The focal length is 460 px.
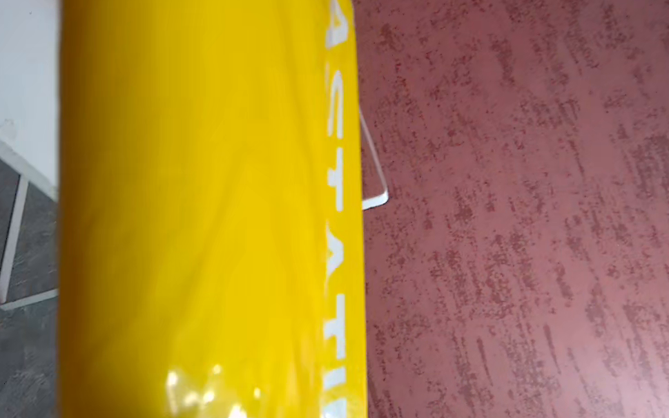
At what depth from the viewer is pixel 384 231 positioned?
0.771 m

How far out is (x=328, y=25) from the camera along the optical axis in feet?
0.362

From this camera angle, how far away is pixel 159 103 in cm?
5.6

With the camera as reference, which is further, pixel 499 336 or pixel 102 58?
pixel 499 336

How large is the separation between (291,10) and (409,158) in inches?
27.33

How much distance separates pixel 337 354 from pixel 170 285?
53 mm

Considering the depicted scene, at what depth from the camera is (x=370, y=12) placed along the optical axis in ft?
2.572

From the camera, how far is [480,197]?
76.2cm

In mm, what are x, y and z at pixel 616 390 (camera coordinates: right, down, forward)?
(362, 226, 741)

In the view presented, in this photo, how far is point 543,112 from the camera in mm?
759

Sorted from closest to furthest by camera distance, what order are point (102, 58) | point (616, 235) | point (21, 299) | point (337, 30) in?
1. point (102, 58)
2. point (337, 30)
3. point (21, 299)
4. point (616, 235)

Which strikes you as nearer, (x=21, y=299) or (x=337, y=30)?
(x=337, y=30)

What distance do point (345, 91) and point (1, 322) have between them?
420mm

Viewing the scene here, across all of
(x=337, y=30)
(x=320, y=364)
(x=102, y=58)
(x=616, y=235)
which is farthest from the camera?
(x=616, y=235)

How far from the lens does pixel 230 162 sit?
0.210 ft

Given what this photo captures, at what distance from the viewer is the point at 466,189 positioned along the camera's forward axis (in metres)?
0.763

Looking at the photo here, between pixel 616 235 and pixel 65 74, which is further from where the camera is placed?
pixel 616 235

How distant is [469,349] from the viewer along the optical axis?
755mm

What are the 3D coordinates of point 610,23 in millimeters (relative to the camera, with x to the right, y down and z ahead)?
(369, -243, 758)

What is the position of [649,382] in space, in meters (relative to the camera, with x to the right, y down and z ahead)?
(0.398, 0.212, 0.739)

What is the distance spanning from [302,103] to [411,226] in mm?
690

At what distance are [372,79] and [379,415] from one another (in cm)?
49.1

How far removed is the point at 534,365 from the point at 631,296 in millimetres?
150
